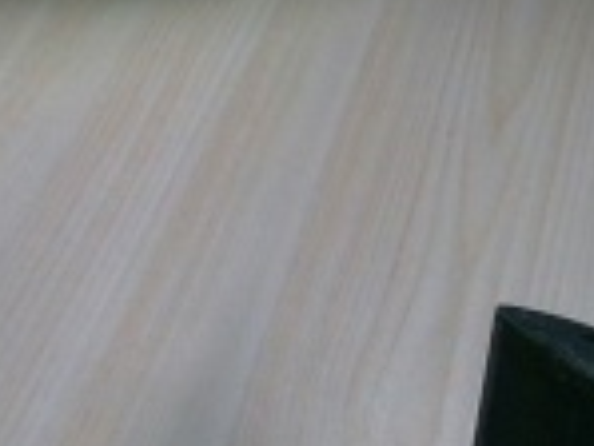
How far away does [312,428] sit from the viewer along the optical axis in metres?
0.174

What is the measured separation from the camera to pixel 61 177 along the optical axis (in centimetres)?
19.3

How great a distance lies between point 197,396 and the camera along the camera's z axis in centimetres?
17.0

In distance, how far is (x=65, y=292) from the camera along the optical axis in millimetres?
175

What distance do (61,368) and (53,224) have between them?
1.40 inches

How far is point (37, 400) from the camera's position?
159mm

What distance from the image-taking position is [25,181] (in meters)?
0.190

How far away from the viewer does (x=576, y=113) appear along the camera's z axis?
0.258 metres

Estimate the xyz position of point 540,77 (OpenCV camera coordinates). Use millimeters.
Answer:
(65, -40, 263)

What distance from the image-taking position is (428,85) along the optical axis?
24.8 centimetres

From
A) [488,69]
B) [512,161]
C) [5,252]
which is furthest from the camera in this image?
[488,69]

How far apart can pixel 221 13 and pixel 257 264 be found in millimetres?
83

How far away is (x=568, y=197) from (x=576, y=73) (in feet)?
0.161

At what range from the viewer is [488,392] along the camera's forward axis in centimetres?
10.6

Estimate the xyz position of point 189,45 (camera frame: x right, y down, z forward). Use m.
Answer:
(-0.029, -0.046, 0.232)

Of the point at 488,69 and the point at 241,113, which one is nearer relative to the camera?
the point at 241,113

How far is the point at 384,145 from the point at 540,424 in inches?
5.51

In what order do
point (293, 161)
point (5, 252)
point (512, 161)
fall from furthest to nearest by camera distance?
point (512, 161), point (293, 161), point (5, 252)

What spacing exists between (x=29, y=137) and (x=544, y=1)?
0.548 ft

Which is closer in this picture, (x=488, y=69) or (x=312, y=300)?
(x=312, y=300)

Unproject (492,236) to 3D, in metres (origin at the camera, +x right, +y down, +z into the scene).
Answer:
(0.045, 0.004, 0.220)

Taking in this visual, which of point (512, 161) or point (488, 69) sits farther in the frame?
point (488, 69)

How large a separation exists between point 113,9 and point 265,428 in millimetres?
123
